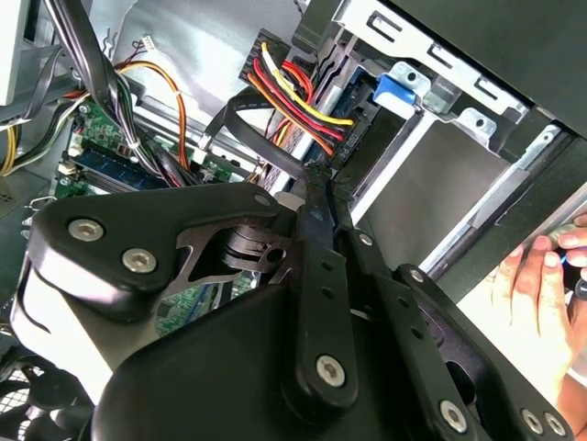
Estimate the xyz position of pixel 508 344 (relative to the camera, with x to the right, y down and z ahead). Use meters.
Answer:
(0.238, 0.138, 0.396)

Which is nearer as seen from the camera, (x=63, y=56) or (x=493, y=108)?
(x=493, y=108)

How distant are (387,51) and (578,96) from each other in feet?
0.234

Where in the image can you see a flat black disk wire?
[261, 138]

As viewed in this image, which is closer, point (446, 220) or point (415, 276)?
point (415, 276)

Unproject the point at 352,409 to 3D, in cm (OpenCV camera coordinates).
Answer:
(1.1, 3.5, 6.7)

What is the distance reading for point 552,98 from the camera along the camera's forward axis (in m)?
0.130

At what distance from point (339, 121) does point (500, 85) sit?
60mm

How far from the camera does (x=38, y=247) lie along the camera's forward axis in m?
0.066

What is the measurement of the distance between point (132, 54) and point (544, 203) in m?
0.285

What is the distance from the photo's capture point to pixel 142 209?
0.084m

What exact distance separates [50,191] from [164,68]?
15.4 centimetres

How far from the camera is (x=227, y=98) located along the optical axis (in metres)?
0.299

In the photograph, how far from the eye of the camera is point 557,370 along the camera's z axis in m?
0.381

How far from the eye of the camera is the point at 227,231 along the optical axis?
10.9 centimetres

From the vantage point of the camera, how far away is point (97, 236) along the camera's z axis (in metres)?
0.071

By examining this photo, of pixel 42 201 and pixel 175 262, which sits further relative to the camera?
pixel 42 201

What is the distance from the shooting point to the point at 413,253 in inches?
8.80
